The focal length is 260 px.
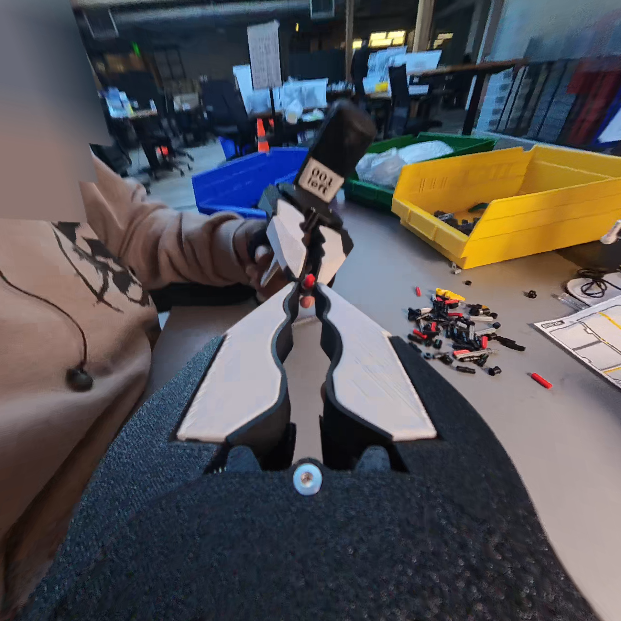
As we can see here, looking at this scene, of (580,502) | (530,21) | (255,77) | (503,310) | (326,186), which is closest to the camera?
(580,502)

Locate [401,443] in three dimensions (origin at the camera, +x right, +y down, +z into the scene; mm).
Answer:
(22, 32, 62)

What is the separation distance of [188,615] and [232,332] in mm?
70

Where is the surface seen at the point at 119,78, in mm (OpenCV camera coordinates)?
(-2989, -3638, 4085)

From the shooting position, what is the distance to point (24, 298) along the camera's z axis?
185 millimetres

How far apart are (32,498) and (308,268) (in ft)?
0.773

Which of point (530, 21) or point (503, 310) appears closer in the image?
point (503, 310)

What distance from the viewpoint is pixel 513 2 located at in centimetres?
397.8

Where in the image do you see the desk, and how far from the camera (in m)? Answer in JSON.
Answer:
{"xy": [386, 255], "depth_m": 0.432}

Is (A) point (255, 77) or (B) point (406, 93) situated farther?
(B) point (406, 93)

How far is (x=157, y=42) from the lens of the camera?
489.7 cm

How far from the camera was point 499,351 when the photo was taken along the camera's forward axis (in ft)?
0.874

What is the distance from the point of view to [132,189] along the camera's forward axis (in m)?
0.354

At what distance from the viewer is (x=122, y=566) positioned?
0.134 feet

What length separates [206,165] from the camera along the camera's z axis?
439.4 cm

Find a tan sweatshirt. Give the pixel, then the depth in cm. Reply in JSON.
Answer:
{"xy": [134, 242], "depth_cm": 34.2}

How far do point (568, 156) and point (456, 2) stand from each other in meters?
7.294

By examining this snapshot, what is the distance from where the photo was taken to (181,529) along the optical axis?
0.045 metres

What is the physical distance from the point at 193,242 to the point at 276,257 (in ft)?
0.632
